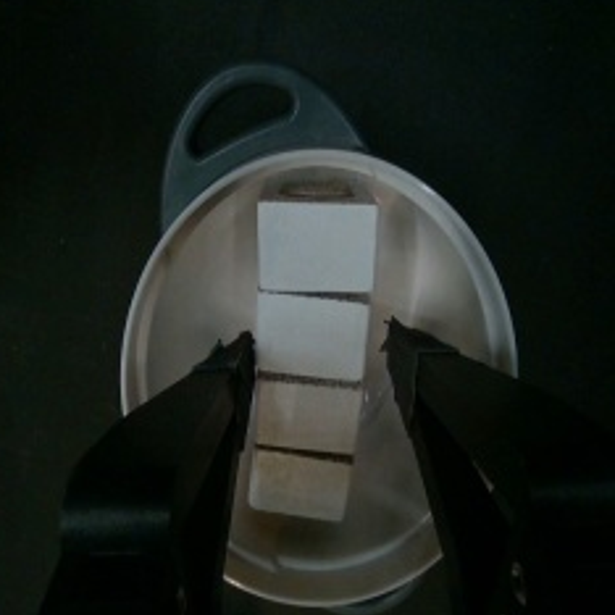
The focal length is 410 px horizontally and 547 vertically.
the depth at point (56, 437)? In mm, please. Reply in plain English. Point (56, 437) appears at a camera distance of 203 mm.
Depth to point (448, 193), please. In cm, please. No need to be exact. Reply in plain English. From where the picture was taken, point (448, 193) is about 17 cm away.
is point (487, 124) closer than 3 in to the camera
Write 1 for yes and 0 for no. 0
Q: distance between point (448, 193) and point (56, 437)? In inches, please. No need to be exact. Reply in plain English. A straight line from point (448, 193) to point (56, 437) would be 8 in long.
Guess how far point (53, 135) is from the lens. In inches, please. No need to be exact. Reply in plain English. The distance from the camera to point (53, 135) is 6 in.
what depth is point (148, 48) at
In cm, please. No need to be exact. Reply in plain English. The depth of point (148, 48) is 16 cm.
